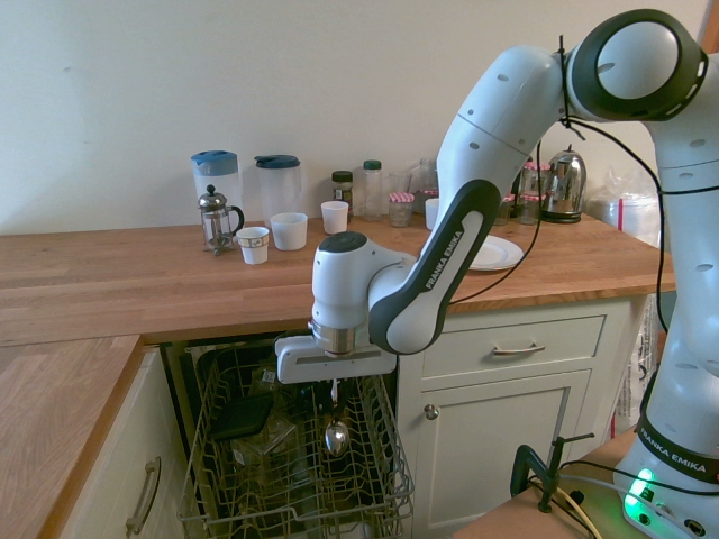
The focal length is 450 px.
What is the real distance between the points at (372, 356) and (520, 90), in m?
0.457
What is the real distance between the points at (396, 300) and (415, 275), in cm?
4.1
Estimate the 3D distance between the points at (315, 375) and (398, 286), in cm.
24.4
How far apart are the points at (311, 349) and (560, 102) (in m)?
0.493
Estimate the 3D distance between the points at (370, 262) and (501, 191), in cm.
20.5
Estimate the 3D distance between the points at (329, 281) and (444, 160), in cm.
23.0
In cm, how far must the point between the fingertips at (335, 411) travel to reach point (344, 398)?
4.5
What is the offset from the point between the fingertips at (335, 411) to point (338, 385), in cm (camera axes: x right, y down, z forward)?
0.8, -5.8, -4.1
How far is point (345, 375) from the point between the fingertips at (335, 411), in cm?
10.3
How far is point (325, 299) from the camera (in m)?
0.668
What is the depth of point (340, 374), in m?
0.762
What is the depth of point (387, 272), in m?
0.664
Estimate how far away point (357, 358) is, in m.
0.755
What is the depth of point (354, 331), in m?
0.695
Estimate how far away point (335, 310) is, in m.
0.673
